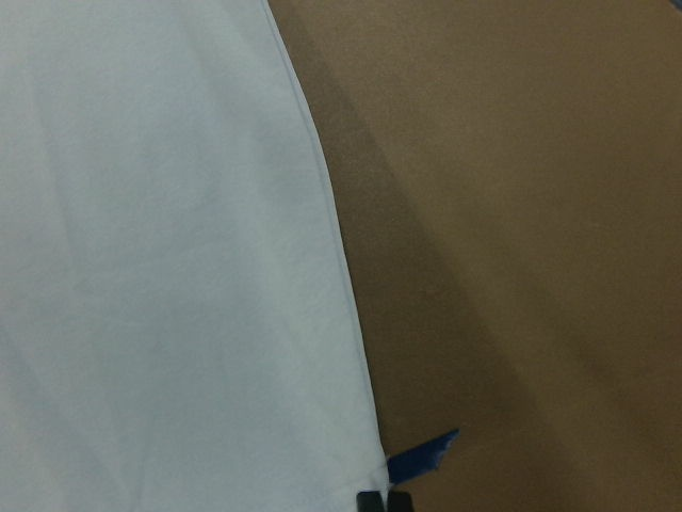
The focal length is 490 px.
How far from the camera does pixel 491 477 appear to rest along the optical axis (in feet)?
0.633

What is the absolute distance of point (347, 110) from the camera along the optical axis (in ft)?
0.801

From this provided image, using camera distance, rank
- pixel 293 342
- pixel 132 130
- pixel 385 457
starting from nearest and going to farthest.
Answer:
pixel 385 457, pixel 293 342, pixel 132 130

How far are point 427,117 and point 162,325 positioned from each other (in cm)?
15.9

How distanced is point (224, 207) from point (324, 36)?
10.4 cm

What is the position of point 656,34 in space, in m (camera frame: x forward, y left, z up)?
(0.229, -0.147, 0.103)

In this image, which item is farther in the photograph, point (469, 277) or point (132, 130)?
point (132, 130)

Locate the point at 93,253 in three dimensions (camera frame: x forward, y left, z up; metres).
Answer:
(0.245, 0.124, 0.001)

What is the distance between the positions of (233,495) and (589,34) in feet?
0.866

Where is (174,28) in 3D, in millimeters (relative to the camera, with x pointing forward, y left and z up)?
(272, 93, 125)

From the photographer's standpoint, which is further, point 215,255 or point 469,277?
point 215,255

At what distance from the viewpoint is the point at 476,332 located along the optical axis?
208 millimetres

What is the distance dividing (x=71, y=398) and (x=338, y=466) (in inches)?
5.05

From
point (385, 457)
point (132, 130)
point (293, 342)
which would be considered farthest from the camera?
point (132, 130)

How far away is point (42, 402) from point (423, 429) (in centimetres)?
17.5

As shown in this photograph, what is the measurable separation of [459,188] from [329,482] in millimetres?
138

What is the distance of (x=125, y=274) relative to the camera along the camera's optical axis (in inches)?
9.42

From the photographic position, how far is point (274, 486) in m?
0.204

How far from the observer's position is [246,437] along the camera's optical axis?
8.31 inches

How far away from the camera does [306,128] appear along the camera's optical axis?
0.244 m

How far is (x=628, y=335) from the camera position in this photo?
19.8 centimetres

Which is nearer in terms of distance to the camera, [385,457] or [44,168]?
[385,457]

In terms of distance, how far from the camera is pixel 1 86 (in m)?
0.282
